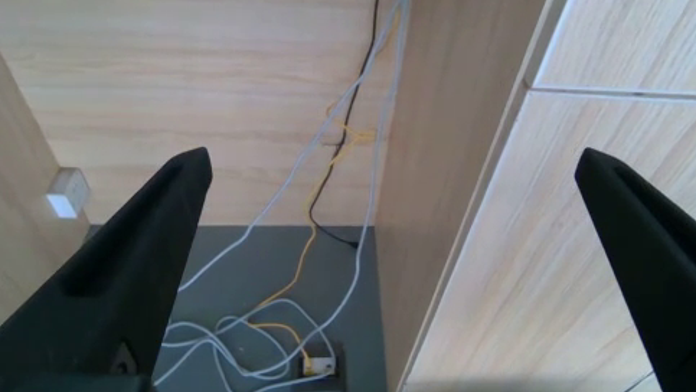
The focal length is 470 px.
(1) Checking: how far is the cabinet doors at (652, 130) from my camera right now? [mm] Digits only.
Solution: 404
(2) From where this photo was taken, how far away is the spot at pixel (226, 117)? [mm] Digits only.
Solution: 1013
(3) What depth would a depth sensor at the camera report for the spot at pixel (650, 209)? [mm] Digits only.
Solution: 98
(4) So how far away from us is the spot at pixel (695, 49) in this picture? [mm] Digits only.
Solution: 346
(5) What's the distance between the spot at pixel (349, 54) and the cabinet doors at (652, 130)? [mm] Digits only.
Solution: 594
